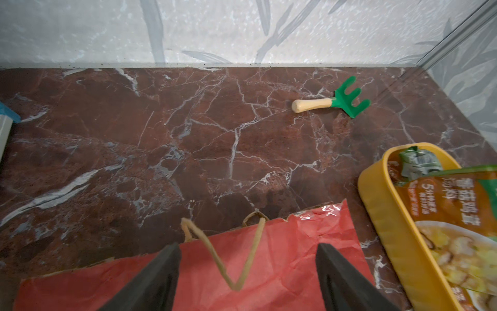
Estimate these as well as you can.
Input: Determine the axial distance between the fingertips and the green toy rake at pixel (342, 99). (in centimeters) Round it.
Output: 32 centimeters.
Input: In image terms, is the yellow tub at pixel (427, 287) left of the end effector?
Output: No.
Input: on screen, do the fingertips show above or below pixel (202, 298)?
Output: Above.
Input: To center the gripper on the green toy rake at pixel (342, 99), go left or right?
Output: Right.
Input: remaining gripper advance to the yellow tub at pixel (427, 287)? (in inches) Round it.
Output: 2 inches.
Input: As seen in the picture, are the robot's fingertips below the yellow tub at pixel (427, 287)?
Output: No.
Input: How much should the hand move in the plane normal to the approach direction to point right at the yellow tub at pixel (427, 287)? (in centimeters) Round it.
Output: 21 centimeters right / 13 centimeters down.
